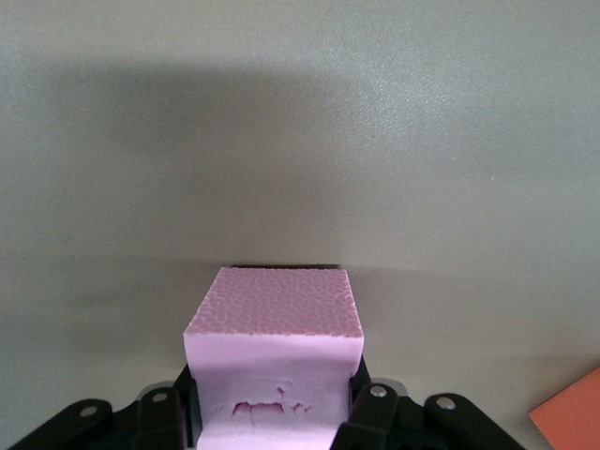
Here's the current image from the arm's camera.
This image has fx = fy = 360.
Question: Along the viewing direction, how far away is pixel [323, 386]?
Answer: 0.125m

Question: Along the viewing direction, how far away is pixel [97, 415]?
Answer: 0.103m

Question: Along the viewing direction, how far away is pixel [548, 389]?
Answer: 0.210m

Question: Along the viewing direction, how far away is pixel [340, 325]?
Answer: 0.126m

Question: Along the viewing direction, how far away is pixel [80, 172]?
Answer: 0.161m

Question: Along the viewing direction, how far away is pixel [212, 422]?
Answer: 0.128m

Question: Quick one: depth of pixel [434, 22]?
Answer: 0.148m

